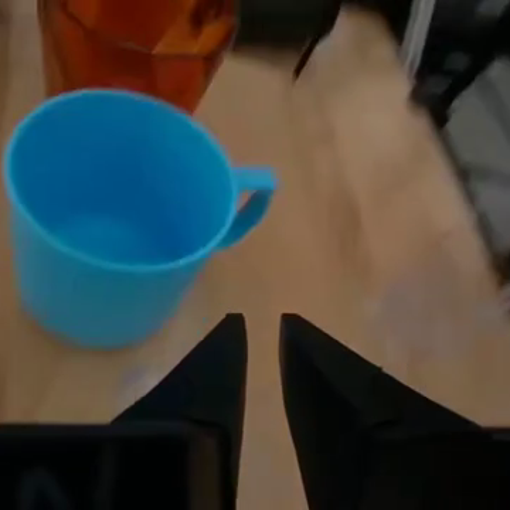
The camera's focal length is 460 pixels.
(1) The amber tumbler: how far above or below the gripper axis, as the wrist camera sees it? Use metres. No need to be exact.
Solution: up 0.07 metres
(2) How far does the arm still need to advance before the fingertips are even with the blue mug? Use metres. No need to be exact.
Solution: 0.13 metres
(3) what sideways move puts the gripper in line with the blue mug? Use metres. No need to be exact.
Solution: left 0.06 metres
(4) Along the direction of approach, how far does the amber tumbler lie ahead of the tips? Use metres. No need to be exact.
Solution: 0.11 metres
(5) up/down in my cam frame to face the blue mug
Solution: up
(6) How far apart sideways are the gripper tips and the amber tumbler, and in what direction? Use metres. No need to be exact.
Solution: left 0.05 metres
